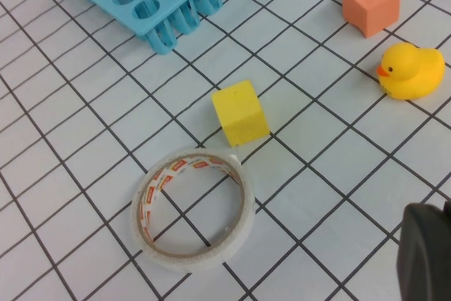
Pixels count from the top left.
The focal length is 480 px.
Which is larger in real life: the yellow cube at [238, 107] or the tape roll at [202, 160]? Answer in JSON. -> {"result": "tape roll"}
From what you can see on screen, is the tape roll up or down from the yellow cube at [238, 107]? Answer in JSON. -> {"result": "down"}
